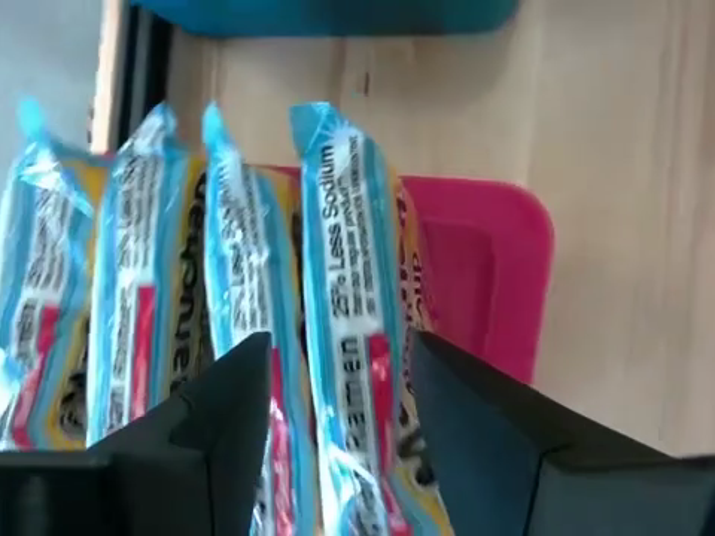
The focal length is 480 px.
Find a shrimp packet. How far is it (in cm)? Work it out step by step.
Location: (146, 283)
Edge pixels: (95, 273), (201, 278)
Apparent size = √((201 - 95)² + (278 - 273)²) = 106 px
True size ≈ 2.9 cm
Depth = focal length × true size / apparent size = 480 × 2.9 / 106 = 13.1 cm
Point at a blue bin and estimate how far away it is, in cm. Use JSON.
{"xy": [335, 23], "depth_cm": 22.0}
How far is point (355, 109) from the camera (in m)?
0.229
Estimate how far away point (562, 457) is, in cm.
5.7
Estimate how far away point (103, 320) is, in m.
0.135
